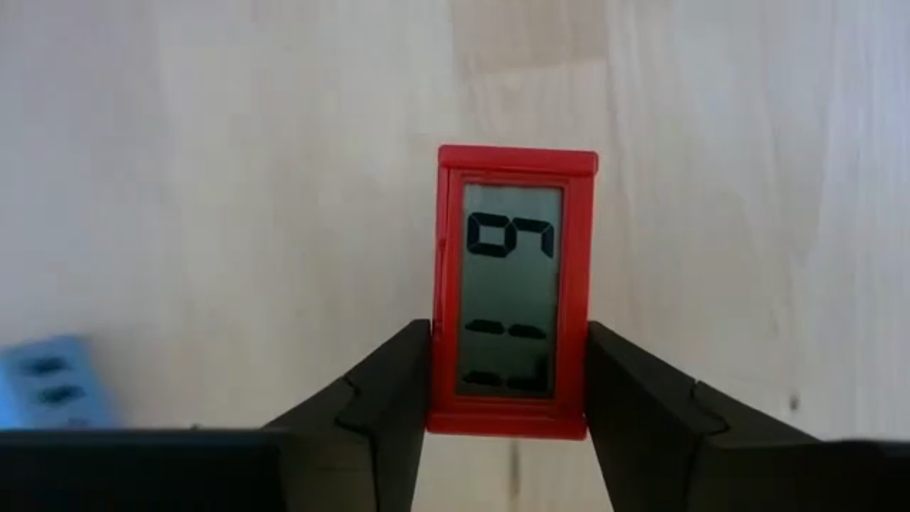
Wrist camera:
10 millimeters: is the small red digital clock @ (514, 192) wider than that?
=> yes
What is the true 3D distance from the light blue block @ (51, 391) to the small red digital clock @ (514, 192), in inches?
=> about 5.7 inches
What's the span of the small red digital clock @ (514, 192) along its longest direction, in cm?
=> about 6.0 centimeters
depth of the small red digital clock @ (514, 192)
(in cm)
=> about 9.8 centimeters
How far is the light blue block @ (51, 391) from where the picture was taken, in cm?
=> about 13.2 centimeters
